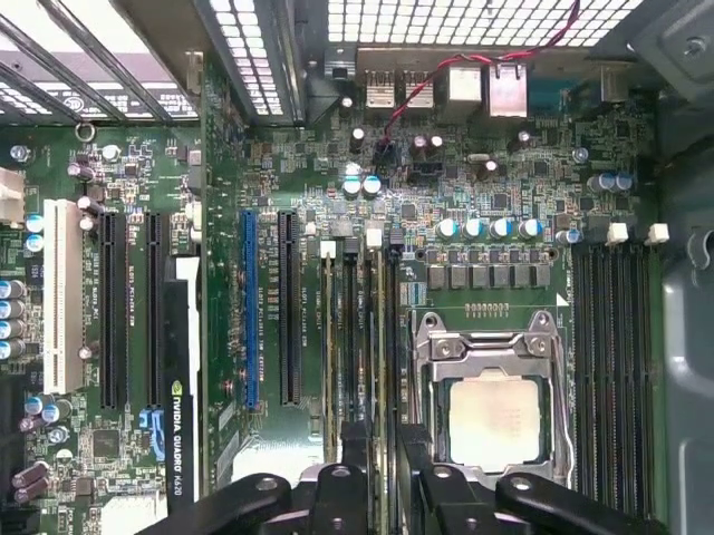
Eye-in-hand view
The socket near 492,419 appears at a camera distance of 20.8 cm.
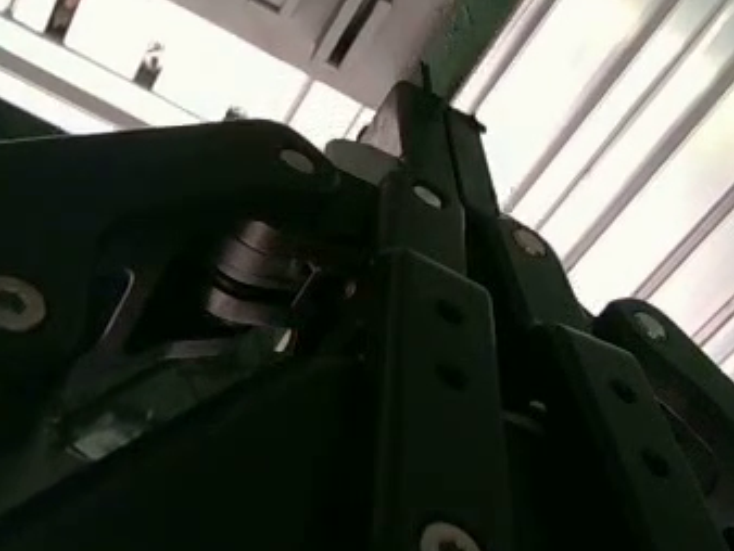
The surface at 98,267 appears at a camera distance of 9.1 cm.
